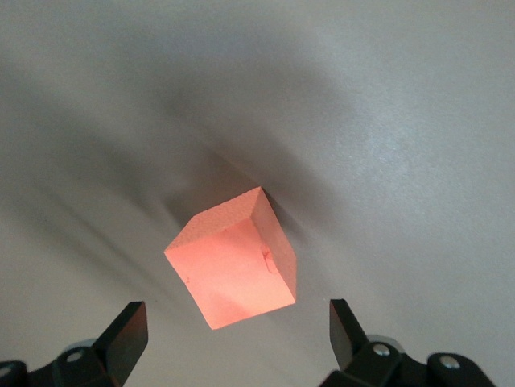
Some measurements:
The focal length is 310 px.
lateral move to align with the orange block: Left 3 mm.
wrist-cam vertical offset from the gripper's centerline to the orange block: Up 24 mm.
